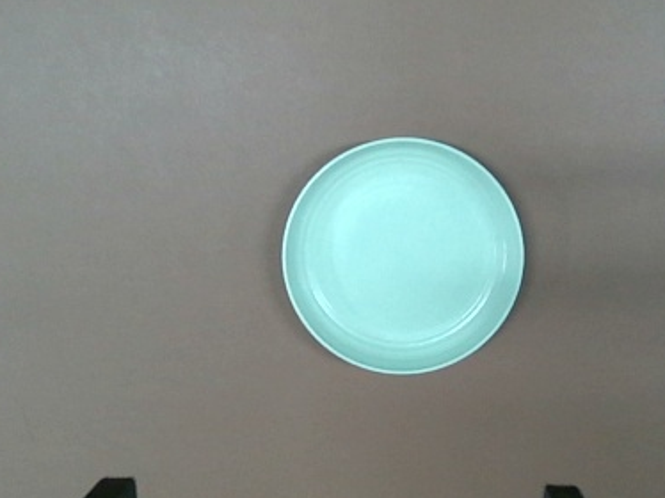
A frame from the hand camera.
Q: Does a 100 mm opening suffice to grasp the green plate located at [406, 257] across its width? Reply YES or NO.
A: NO.
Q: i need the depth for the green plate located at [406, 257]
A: 59 cm.
